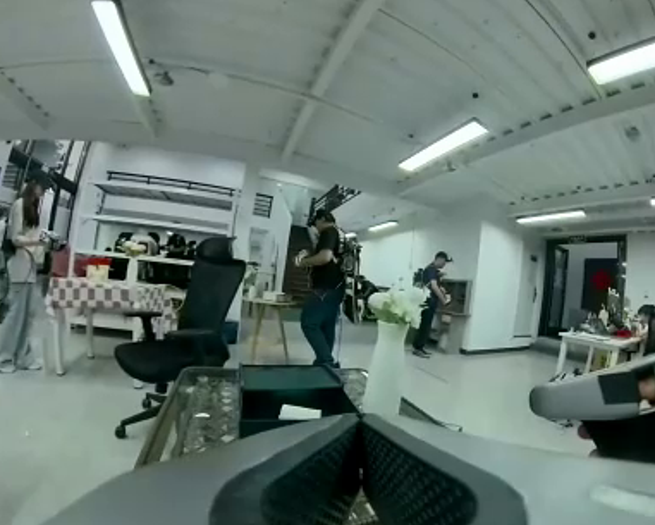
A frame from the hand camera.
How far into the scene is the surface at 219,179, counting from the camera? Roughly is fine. 537 centimeters
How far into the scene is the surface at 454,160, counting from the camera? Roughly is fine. 289 centimeters
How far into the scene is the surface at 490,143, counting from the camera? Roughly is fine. 262 centimeters
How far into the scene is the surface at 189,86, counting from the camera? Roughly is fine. 248 centimeters
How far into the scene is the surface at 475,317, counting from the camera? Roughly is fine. 383 centimeters
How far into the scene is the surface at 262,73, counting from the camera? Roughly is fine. 228 centimeters
